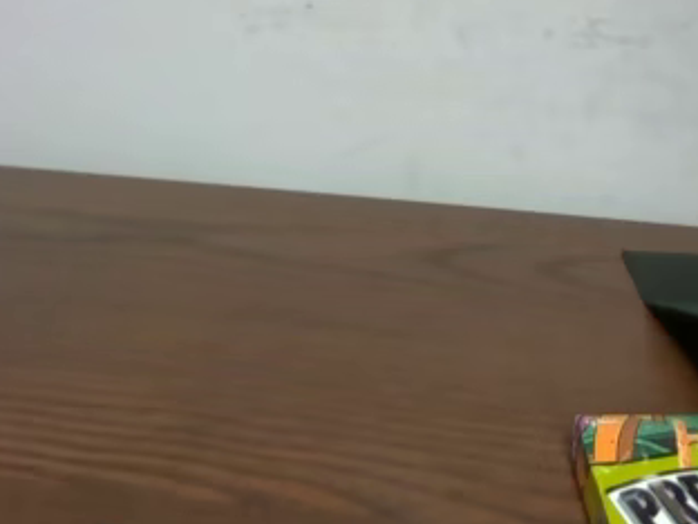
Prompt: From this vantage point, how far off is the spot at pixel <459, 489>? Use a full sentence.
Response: The distance between the lens and the spot at pixel <459, 489> is 33.0 cm.

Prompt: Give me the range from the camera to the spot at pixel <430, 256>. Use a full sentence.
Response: The spot at pixel <430, 256> lies at roughly 54.0 cm from the camera.

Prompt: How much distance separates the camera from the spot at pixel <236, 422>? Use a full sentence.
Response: Looking through the camera, the spot at pixel <236, 422> is about 38.0 cm away.

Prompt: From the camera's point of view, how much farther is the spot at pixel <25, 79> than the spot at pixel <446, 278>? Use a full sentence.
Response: The spot at pixel <25, 79> is more remote from the camera than the spot at pixel <446, 278> by 16.6 cm.

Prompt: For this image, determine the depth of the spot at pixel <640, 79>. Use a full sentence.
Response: The spot at pixel <640, 79> has a depth from the camera of 55.3 cm.

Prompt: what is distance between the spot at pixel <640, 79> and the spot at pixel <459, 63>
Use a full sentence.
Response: The spot at pixel <640, 79> and the spot at pixel <459, 63> are 14.4 cm apart.

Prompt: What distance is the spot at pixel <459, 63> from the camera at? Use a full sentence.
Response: The camera is separated from the spot at pixel <459, 63> by 58.2 cm.

